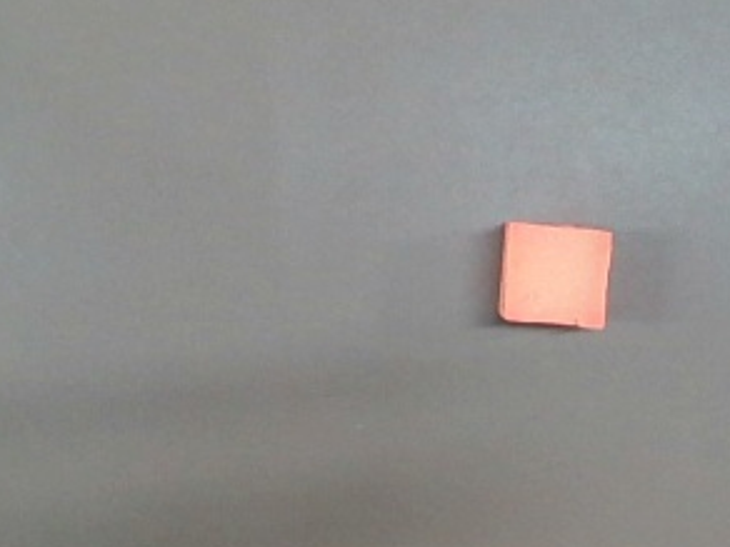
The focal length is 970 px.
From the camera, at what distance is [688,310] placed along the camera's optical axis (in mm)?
615

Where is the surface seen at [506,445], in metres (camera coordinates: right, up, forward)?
(0.094, -0.115, 0.634)

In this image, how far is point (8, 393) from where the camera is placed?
67.5 centimetres

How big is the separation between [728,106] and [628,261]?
116mm

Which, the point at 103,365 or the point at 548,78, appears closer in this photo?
the point at 548,78

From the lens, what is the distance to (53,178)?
66.2 centimetres

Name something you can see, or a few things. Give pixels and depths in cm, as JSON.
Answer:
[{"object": "orange cube", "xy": [556, 275], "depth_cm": 58.4}]

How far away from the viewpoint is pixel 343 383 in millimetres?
645

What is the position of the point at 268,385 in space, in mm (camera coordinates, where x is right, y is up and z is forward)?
(-63, -76, 652)

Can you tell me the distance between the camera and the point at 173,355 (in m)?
0.659

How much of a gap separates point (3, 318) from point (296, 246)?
205 millimetres

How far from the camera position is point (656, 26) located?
60.8 cm

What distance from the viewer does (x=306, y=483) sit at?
0.652m

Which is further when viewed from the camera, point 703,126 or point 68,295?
point 68,295

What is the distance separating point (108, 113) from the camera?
0.655 metres

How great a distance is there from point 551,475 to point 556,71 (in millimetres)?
264

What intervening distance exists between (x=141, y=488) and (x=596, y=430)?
1.019 feet
